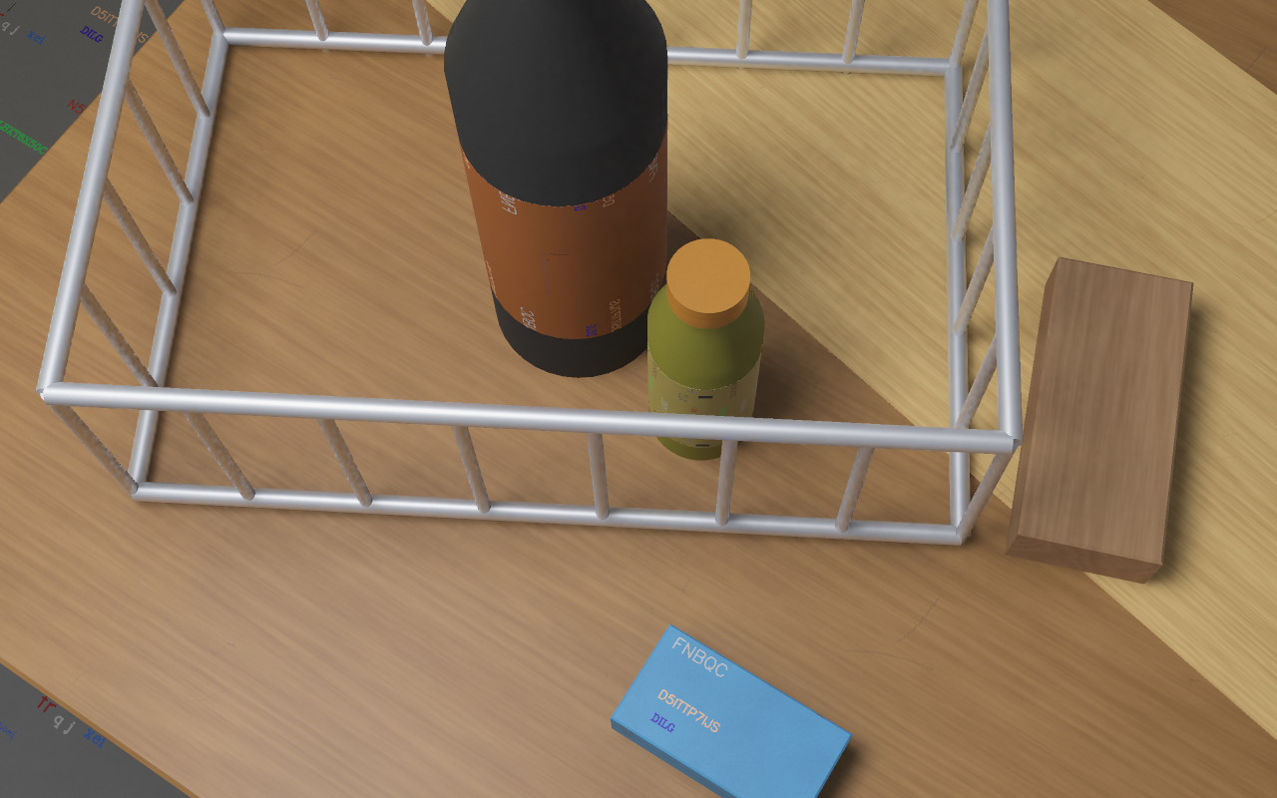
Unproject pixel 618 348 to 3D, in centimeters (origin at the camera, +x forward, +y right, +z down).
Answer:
(69.2, -0.9, -2.1)

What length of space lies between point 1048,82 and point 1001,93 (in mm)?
150

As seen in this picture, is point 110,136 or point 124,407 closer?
point 124,407

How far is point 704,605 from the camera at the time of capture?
67.1 centimetres

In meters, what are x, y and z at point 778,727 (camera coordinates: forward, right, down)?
(0.629, 0.054, 0.127)

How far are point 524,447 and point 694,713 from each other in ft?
0.46

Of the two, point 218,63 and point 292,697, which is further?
point 218,63

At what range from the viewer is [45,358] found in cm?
59.1

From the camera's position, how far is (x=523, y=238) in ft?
1.97

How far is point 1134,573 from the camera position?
0.66 metres

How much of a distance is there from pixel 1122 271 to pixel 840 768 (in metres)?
0.24

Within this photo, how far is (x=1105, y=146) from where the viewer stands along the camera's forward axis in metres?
0.75

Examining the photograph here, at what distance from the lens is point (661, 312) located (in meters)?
0.61

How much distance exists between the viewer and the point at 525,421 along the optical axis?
1.900 ft

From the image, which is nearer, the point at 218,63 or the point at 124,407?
the point at 124,407

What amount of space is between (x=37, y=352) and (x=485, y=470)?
207 mm

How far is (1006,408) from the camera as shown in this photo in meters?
0.58

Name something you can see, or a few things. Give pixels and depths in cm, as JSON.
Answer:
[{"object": "block", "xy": [1101, 421], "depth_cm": 66.8}, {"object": "box", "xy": [726, 724], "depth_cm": 63.0}]
